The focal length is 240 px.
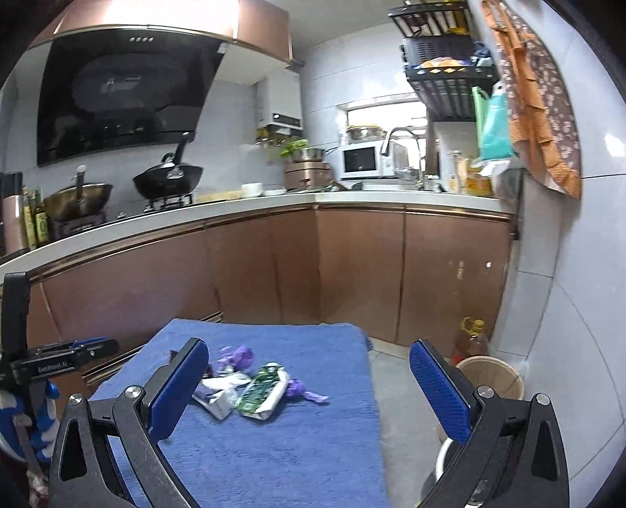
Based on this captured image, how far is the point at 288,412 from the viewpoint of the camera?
1.188 feet

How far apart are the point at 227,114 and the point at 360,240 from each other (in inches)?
45.01

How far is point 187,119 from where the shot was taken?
3.079ft

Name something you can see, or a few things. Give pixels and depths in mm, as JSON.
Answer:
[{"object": "green wrapper", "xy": [263, 393], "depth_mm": 375}, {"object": "oil bottle", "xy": [472, 340], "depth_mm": 754}]

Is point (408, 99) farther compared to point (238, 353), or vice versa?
point (408, 99)

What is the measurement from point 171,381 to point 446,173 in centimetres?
151.1

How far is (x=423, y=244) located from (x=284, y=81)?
147.5 centimetres

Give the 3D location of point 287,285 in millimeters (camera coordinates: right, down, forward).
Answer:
(-100, 62, 1102)

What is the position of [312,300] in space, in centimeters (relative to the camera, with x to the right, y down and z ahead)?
(1.7, 15.1, 127.7)

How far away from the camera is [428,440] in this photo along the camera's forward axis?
62.9 cm

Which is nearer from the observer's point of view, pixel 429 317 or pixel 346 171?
pixel 429 317

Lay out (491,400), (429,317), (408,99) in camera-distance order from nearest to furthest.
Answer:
(491,400) < (429,317) < (408,99)

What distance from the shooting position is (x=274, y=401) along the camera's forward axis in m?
0.355

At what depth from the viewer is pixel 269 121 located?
52.78 inches

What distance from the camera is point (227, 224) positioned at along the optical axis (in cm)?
80.1

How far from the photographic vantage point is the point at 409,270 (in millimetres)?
963

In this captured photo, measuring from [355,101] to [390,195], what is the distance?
1.024m

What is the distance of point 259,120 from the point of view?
137.8 centimetres
